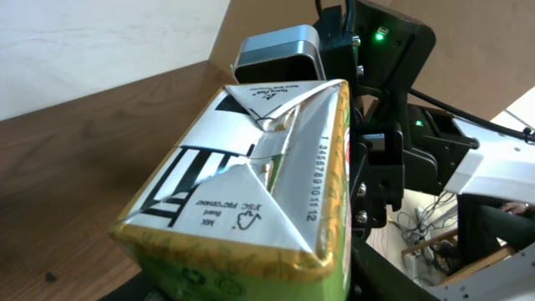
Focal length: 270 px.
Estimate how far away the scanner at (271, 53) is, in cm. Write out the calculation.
Physical size ≈ 3.9 cm
Edges: (238, 55), (318, 52)
Size in the image = √((318 - 238)² + (55 - 52)²) = 80 px
Depth = focal length · physical size / size in the image = 270 · 3.9 / 80 = 13.2 cm
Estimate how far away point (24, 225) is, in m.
0.38
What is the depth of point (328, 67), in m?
0.14
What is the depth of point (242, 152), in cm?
6.4
